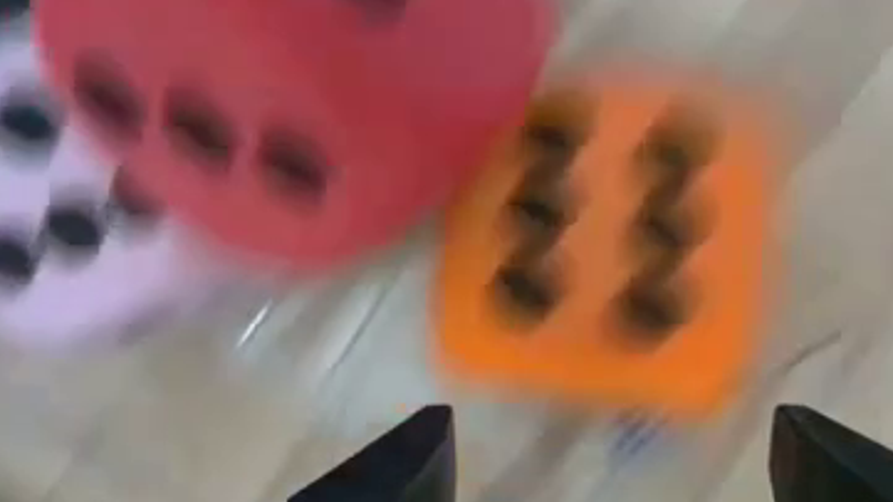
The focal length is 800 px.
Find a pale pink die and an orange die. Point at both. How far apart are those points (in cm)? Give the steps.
Pale pink die: pixel (65, 258), depth ≈ 21.4 cm
Orange die: pixel (604, 243), depth ≈ 20.0 cm
Offset in the image plane ≈ 14.3 cm
Depth offset = 21.4 - 20.0 = 1.4 cm
Total distance = √(offset in the image plane² + depth offset²) = √(14.3² + 1.4²) = 14.4 cm
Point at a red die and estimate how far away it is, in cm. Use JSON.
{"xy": [295, 6], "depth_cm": 15.9}
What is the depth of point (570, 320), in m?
0.198
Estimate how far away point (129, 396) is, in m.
0.309
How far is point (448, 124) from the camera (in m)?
0.177
